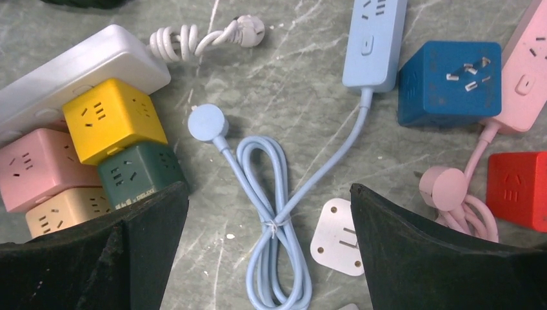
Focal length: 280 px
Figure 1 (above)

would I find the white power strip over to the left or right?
left
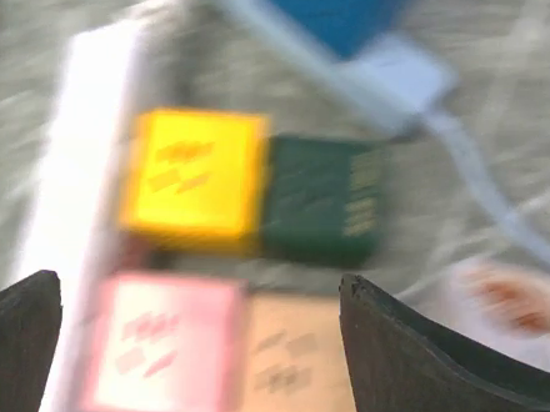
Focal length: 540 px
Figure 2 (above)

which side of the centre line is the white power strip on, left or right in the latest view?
left
